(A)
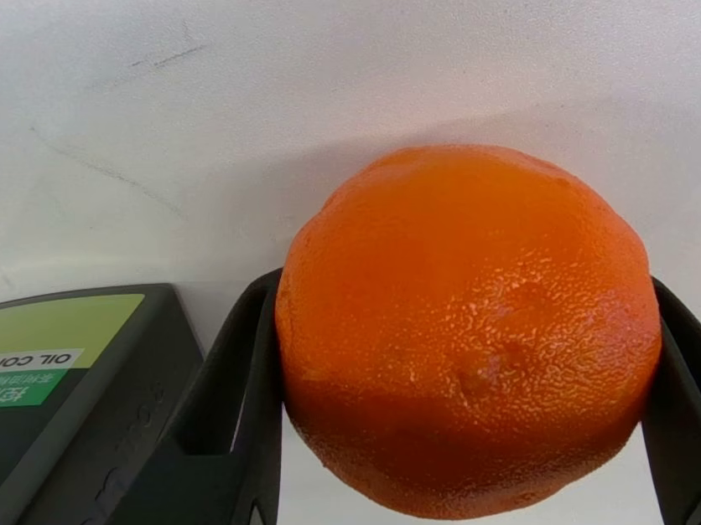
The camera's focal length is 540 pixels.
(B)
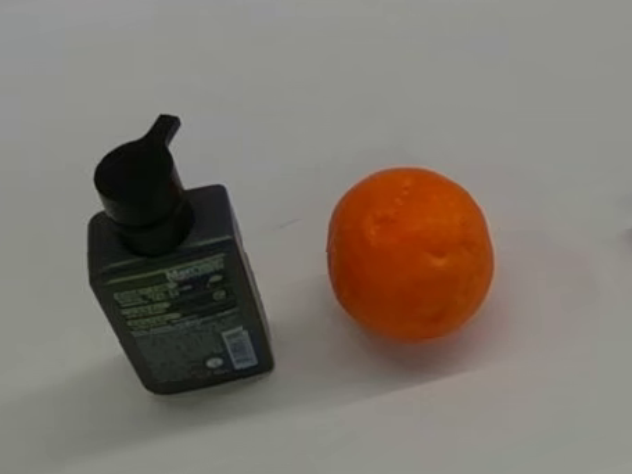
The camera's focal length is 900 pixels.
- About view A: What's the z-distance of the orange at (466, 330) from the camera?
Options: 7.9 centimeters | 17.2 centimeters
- 7.9 centimeters
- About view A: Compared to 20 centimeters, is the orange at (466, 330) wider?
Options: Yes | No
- No
